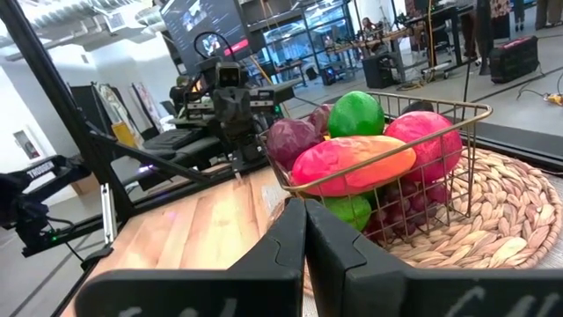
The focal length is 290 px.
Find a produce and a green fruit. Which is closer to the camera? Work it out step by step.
Produce: at (340, 152), depth ≈ 27.1 cm
Green fruit: at (356, 119), depth ≈ 33.0 cm
Compare the depths: 27.1 < 33.0
Closer: produce
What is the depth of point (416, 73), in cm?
436.2
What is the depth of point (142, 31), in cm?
508.6
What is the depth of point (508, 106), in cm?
269.0
